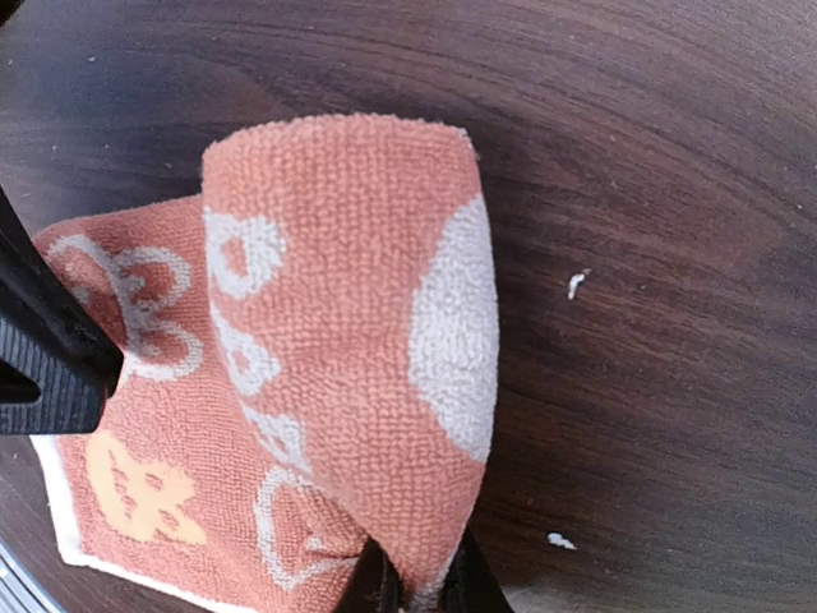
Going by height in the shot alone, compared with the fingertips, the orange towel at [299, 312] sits higher.
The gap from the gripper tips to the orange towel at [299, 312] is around 6.0 cm.
